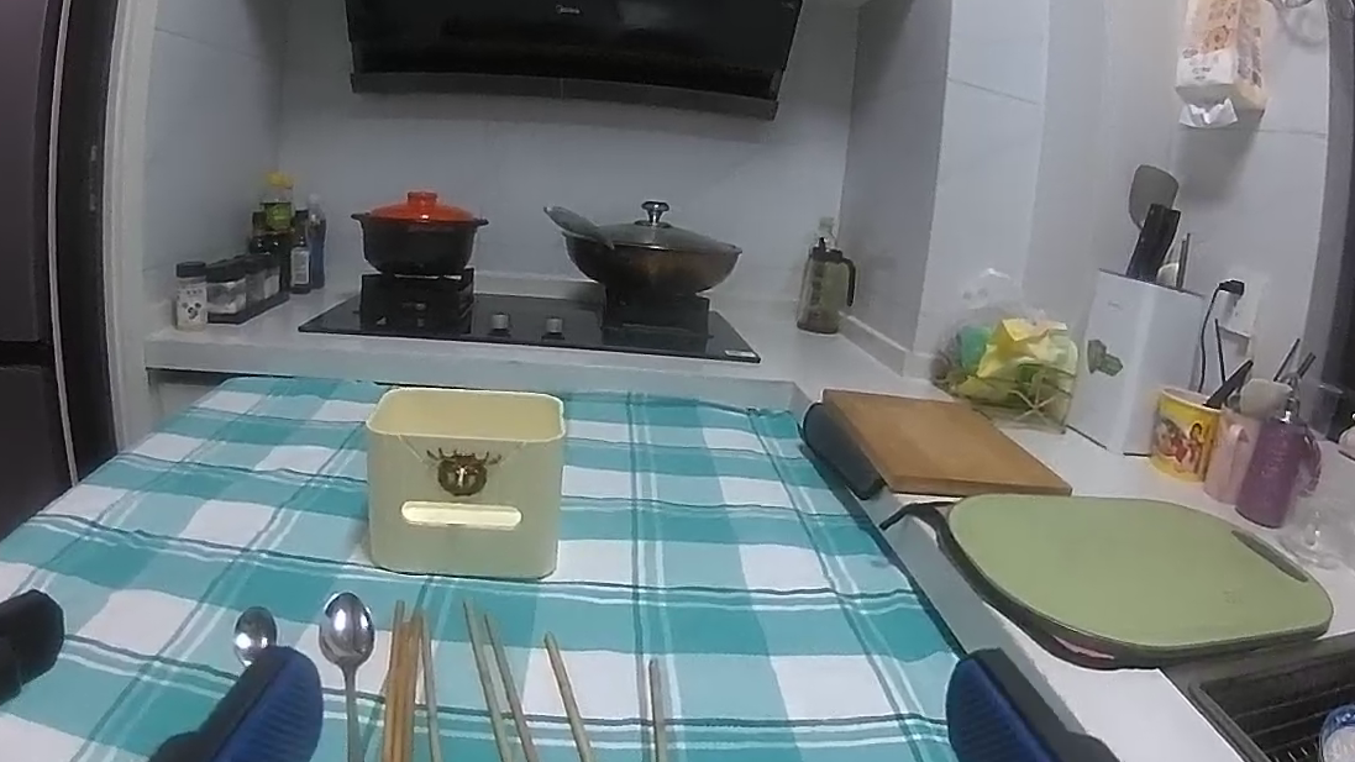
Q1. If the camera were level and pointing due south, would the green board at x=1127, y=577 be toward the west or east?
A1. west

Q2. If the camera had to face the cream utensil box at x=461, y=466 squarely, which way would it rotate, left or right?
A2. left

Q3. Which side of the frame should the arm head for if it wants to touch the cream utensil box at x=461, y=466: left or right?
A3. left

